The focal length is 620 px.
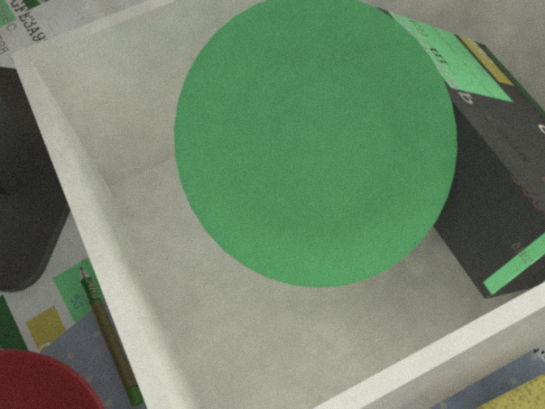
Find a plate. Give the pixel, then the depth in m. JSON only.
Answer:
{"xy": [315, 140], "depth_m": 0.384}

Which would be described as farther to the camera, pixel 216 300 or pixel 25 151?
pixel 25 151

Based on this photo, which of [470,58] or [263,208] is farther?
[470,58]

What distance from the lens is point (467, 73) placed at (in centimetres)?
45.2

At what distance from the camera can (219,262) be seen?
1.687 feet

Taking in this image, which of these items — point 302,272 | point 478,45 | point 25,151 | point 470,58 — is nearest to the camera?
point 302,272

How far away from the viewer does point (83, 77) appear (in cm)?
44.4

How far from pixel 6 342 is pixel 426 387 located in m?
0.33

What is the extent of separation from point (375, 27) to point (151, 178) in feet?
0.85

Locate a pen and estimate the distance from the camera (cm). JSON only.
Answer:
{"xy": [111, 340], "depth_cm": 48.2}

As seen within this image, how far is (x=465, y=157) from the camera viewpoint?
385 mm

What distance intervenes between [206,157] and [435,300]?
230mm

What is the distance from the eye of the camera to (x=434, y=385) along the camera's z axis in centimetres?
35.5

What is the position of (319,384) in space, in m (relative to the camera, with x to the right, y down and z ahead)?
(0.035, 0.133, 0.461)

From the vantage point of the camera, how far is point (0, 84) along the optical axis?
616mm

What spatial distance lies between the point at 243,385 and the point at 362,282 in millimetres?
122

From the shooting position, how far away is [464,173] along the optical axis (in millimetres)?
386

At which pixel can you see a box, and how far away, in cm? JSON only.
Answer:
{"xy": [515, 177], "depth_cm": 36.2}

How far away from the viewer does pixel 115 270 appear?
0.33 m

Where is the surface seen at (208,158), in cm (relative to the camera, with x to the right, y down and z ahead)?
(-3.7, -2.6, 36.2)
